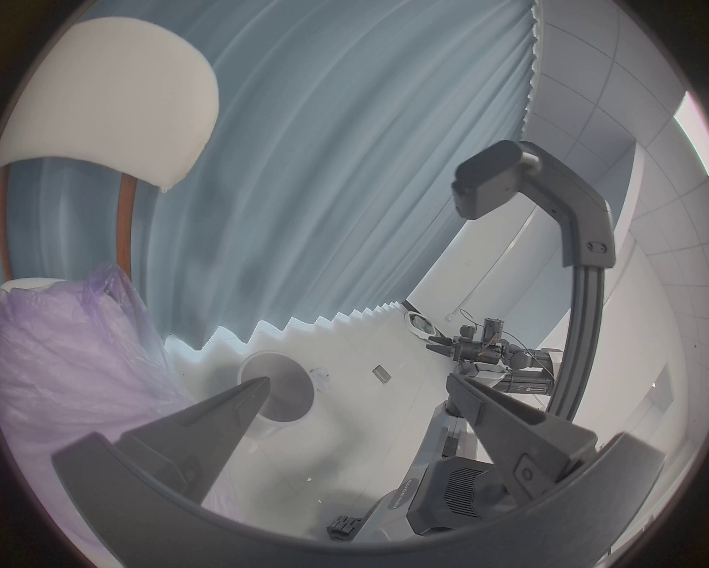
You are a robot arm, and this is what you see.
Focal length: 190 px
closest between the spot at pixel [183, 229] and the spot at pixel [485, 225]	the spot at pixel [183, 229]
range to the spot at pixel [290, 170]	46.1 cm
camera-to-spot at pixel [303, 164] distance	46.2 cm
